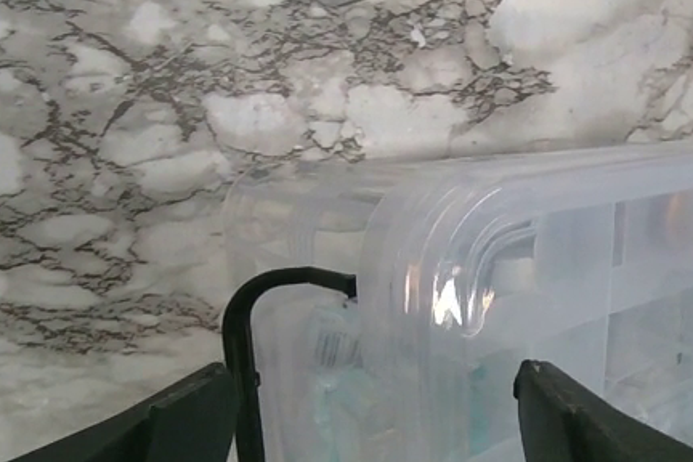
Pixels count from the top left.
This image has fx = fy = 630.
the handle at [236, 332] distance from viewpoint	179 millimetres
the handle at [236, 332] side relative to gripper (left/right)	Left
